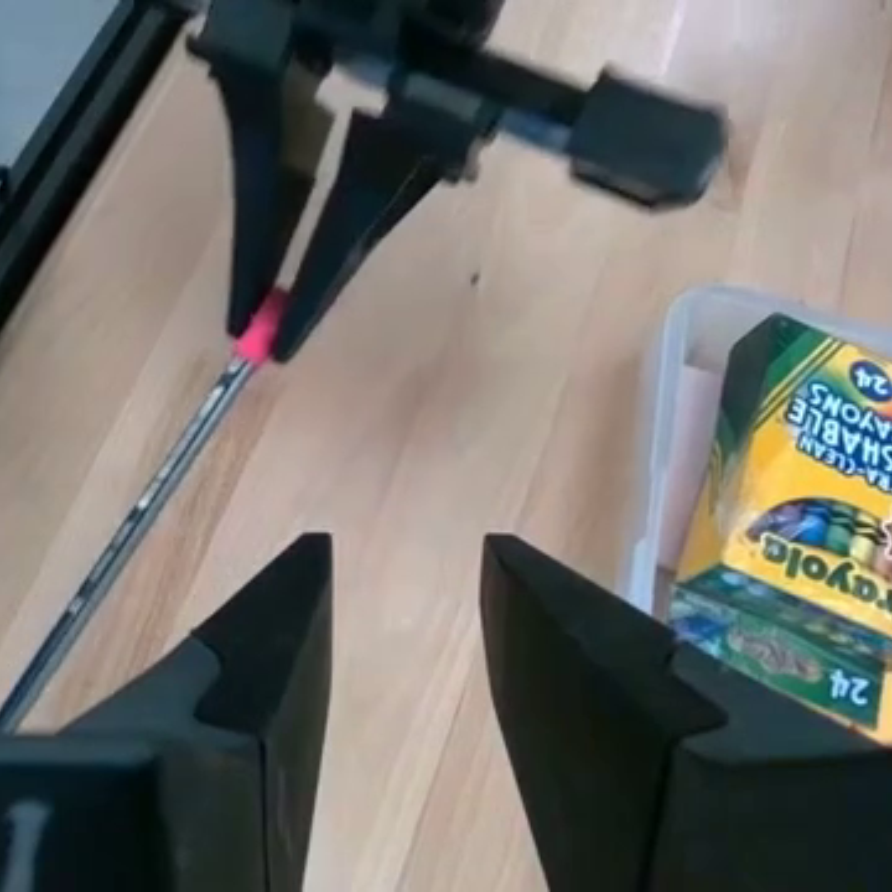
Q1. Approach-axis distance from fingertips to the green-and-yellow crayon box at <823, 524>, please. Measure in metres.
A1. Along the gripper's pointing direction, the green-and-yellow crayon box at <823, 524> lies ahead of the fingertips by 0.124 metres.

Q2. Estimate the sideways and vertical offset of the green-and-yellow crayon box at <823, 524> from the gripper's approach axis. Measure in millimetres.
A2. Aligning the claw with the green-and-yellow crayon box at <823, 524> in the gripper's frame takes 140 millimetres to the right and 52 millimetres down.

